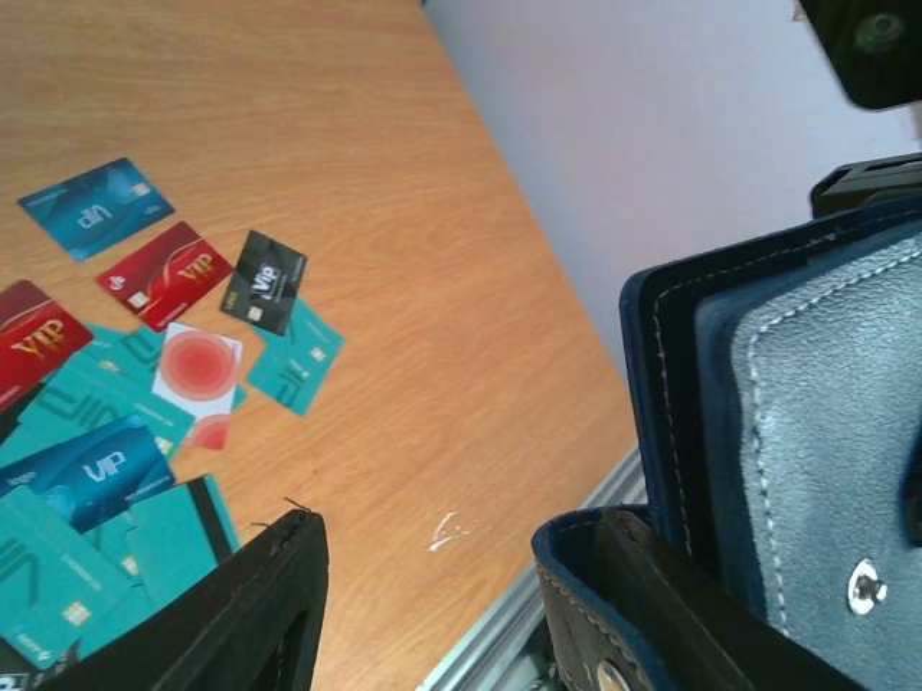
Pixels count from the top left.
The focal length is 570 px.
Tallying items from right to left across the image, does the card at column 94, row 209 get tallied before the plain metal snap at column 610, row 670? No.
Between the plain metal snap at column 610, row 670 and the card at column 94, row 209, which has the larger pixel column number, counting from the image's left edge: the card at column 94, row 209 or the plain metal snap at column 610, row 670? The plain metal snap.
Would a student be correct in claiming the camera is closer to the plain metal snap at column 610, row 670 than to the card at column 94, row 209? Yes.
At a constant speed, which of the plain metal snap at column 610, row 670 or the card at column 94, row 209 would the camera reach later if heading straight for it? The card.
